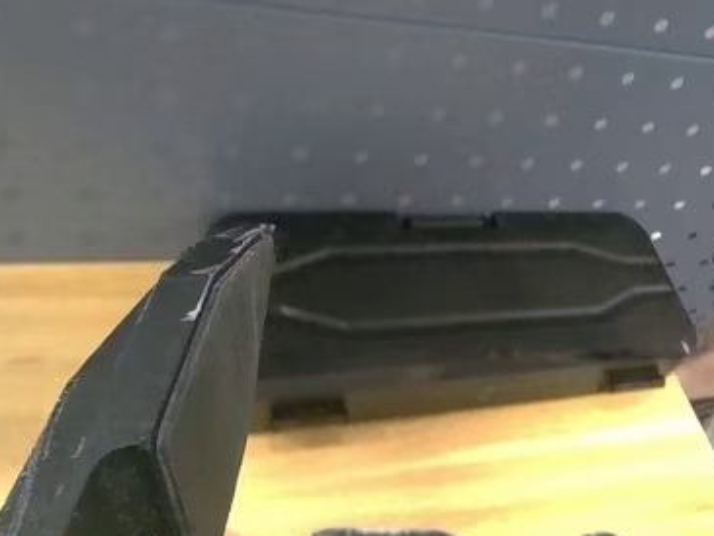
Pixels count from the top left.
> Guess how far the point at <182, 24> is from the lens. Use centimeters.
22.2
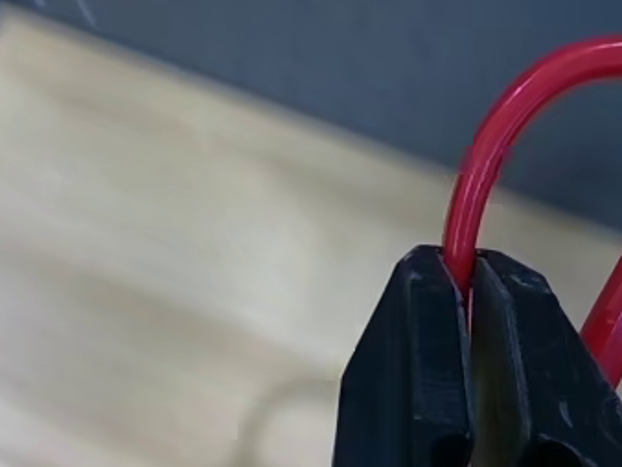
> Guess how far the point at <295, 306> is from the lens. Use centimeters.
27.8
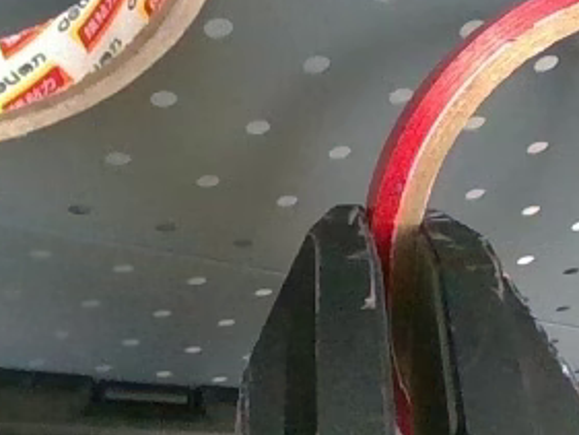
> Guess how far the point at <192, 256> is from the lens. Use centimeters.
24.2
